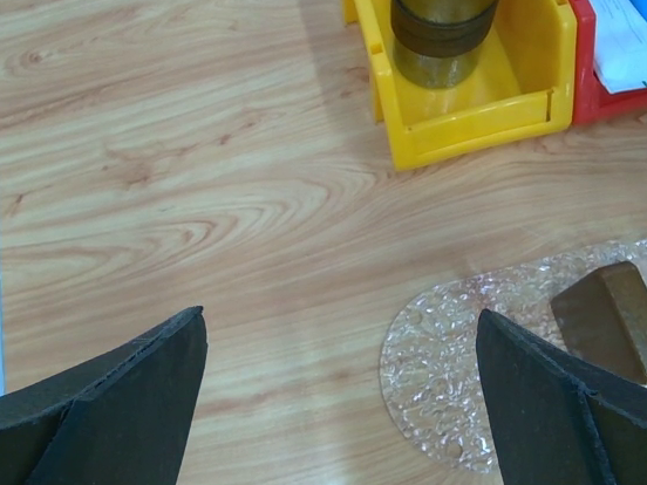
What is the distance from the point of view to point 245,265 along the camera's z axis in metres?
0.35

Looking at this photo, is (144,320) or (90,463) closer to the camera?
(90,463)

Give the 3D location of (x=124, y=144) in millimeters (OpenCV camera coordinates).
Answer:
(-149, -73, 390)

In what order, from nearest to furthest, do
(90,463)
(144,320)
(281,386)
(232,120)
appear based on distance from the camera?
(90,463), (281,386), (144,320), (232,120)

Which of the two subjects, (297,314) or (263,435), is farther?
(297,314)

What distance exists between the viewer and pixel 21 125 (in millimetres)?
404

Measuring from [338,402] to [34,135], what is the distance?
307mm

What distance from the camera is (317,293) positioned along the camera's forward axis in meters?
0.34

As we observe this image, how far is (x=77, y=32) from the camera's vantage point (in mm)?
426

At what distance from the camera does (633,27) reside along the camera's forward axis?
318 millimetres

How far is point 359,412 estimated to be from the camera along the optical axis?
31.3 centimetres

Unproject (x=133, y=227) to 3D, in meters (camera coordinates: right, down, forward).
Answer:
(-0.136, -0.010, 0.368)

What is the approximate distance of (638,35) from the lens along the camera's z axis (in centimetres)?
31.5

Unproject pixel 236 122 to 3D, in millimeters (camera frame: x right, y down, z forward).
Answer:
(-65, -90, 386)

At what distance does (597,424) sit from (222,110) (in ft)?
1.17

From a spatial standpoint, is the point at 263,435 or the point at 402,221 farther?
the point at 402,221

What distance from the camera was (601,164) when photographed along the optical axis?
0.34 m

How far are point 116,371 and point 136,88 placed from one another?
356 mm

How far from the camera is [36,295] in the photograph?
0.36 meters

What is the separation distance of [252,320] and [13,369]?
0.17 meters

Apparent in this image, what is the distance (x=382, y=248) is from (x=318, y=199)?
0.06 meters

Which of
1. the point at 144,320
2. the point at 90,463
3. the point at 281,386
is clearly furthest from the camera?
the point at 144,320

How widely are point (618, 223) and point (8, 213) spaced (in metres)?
0.43
